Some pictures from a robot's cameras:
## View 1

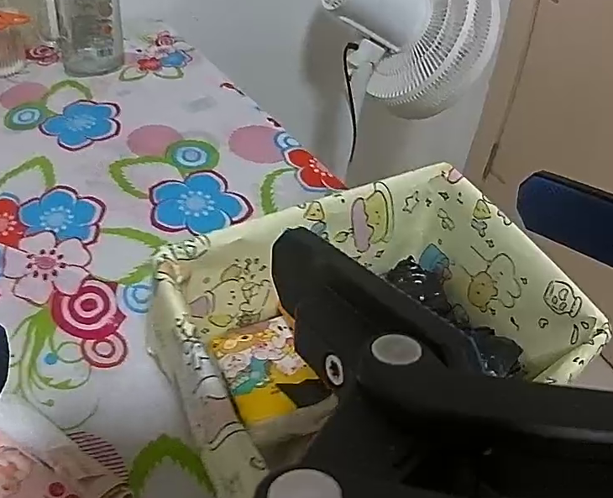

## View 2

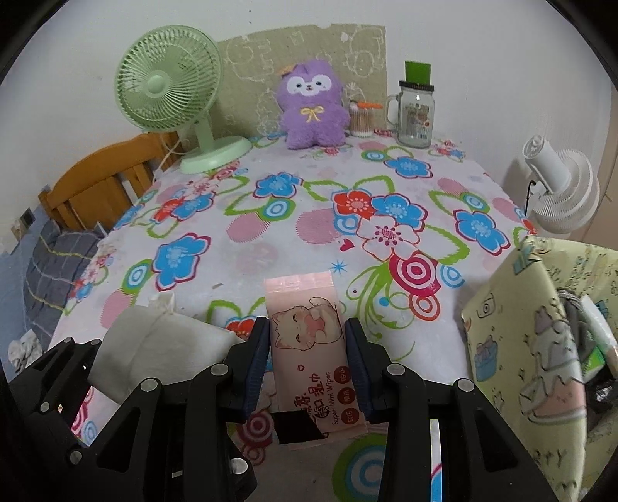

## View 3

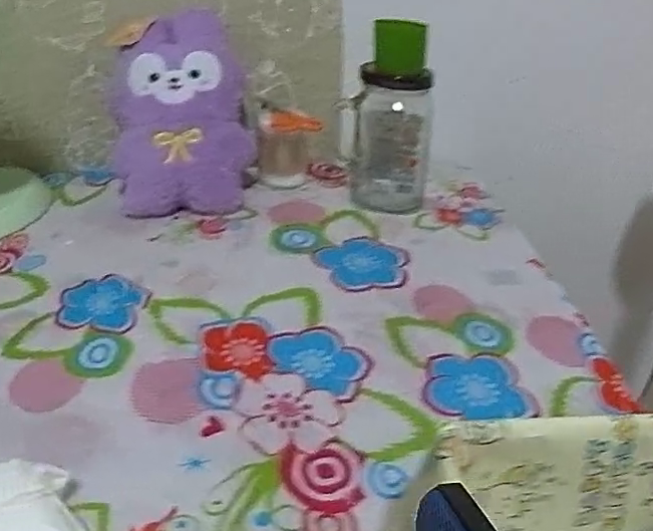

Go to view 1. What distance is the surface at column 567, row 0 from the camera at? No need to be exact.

96 cm

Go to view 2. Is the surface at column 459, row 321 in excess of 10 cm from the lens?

yes

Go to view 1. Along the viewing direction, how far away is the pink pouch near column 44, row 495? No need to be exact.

22 cm

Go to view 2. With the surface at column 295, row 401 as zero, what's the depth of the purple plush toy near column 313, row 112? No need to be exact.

29 cm

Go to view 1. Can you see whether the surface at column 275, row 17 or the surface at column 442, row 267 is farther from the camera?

the surface at column 275, row 17

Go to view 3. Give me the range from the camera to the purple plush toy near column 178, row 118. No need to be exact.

57 cm

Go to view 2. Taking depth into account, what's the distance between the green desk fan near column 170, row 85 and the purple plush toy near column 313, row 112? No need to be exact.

27 cm

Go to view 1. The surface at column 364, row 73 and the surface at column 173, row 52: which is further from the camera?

the surface at column 364, row 73

